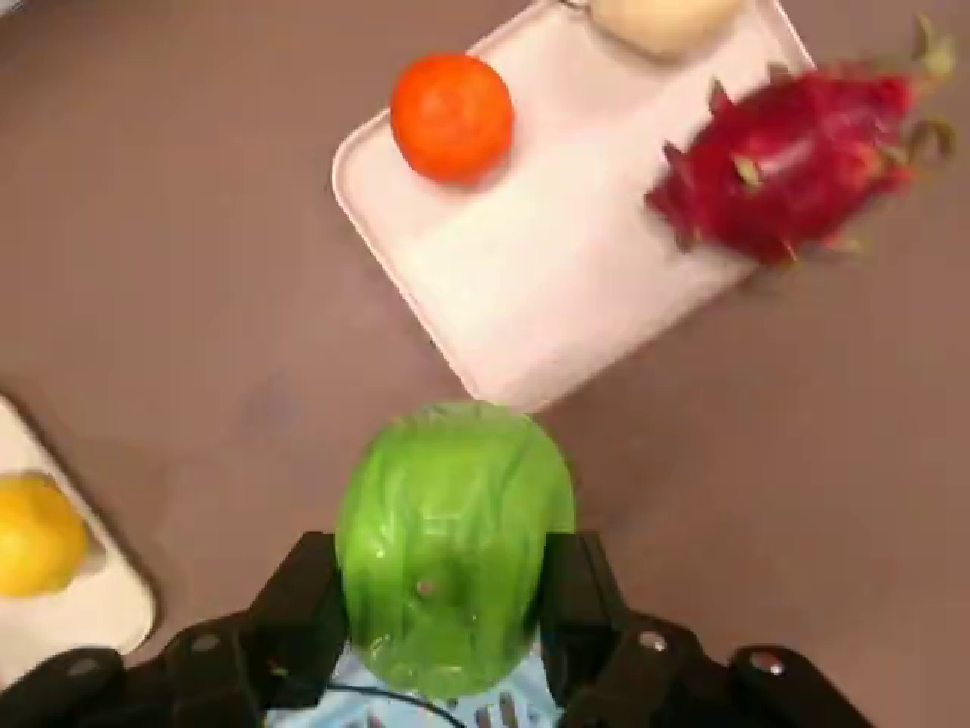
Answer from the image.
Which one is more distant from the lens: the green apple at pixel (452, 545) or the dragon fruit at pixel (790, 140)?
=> The dragon fruit is deeper.
